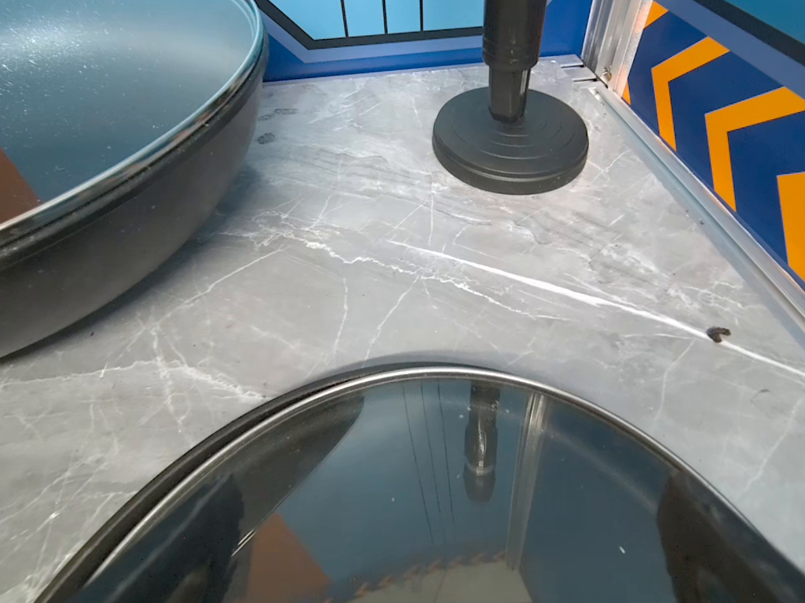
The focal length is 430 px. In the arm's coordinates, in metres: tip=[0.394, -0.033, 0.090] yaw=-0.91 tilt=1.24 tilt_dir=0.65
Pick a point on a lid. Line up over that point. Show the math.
Lid: at (440, 503)
Spot straight below the gripper: (448, 573)
Offset right in the picture ≈ -0.003 m
Offset up in the picture ≈ 0.020 m
Picture right, in the arm's axes = (cos(yaw), sin(yaw)) = (cos(-0.91), sin(-0.91)) = (0.614, -0.790)
Picture up, in the arm's axes = (-sin(yaw), cos(yaw)) = (0.790, 0.614)
Move = offset right * picture right + offset up * picture up = -0.003 * (0.614, -0.790) + 0.020 * (0.790, 0.614) = (0.014, 0.015) m
New position = tip + move = (0.394, -0.033) + (0.014, 0.015) = (0.408, -0.018) m
Length of the move = sqrt(0.014^2 + 0.015^2) = 0.021 m
Already lined up (within 0.02 m)? 0.021 >= 0.02, so no
